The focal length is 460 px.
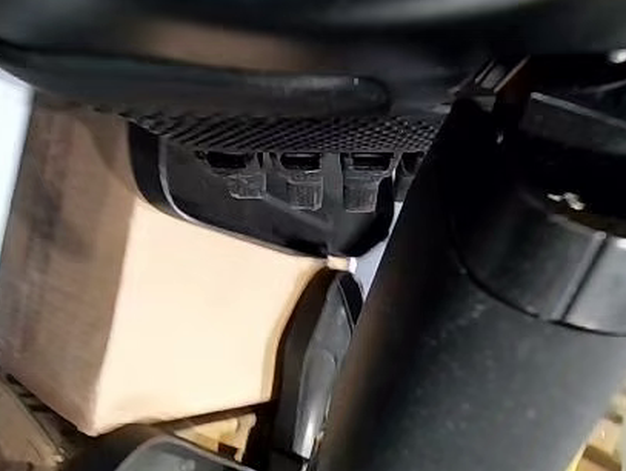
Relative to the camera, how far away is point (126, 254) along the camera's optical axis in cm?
30.2

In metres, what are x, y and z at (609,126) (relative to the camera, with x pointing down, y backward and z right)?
(-0.014, -0.058, 0.038)

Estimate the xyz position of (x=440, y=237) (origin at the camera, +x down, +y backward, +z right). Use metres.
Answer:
(0.000, -0.062, 0.017)

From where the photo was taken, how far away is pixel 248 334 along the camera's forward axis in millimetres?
380

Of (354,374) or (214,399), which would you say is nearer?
(354,374)

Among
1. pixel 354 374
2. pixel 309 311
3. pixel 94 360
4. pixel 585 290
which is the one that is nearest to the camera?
pixel 585 290

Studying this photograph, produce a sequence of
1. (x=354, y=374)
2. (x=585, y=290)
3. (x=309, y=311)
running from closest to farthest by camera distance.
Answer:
(x=585, y=290), (x=354, y=374), (x=309, y=311)

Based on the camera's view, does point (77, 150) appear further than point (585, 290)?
Yes

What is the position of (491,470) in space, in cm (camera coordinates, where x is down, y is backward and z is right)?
(3.5, -6.9, 2.7)

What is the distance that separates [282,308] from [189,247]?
107 mm

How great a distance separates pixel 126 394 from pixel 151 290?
71 millimetres

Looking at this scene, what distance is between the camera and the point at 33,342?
33.2cm

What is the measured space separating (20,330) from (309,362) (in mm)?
212

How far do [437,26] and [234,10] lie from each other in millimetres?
21

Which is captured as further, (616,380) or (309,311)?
(309,311)

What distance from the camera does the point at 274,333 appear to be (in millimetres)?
399

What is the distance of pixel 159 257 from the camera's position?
31.6cm

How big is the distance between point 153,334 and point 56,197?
114 mm

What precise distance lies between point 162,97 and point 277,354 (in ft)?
1.198

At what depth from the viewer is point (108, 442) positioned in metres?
0.296

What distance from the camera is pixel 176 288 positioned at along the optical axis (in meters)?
0.328

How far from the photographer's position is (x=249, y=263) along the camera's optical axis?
0.367m

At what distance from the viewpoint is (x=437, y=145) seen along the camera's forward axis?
66mm
